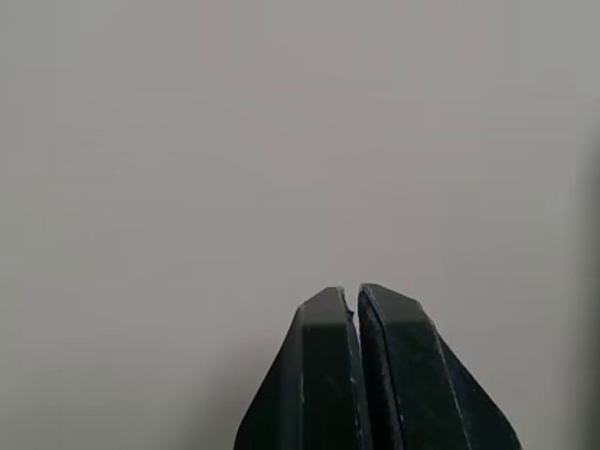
Input: How far does the camera sit from the point at (x=550, y=421)? Tell me briefly.
Output: From where the picture was taken, the point at (x=550, y=421) is about 0.108 m away.
Input: I want to know how far the point at (x=331, y=377) is from the camera. Tell me briefly.
Output: The z-distance from the camera to the point at (x=331, y=377) is 0.066 m.
Input: Range to the point at (x=493, y=411)? Tell me briefly.
Output: The depth of the point at (x=493, y=411) is 0.065 m.
Input: How far apart are the point at (x=309, y=426) and the point at (x=550, y=421) in real space, point to point? Tell me briefly.
Output: The point at (x=550, y=421) lies at a distance from the point at (x=309, y=426) of about 0.070 m.
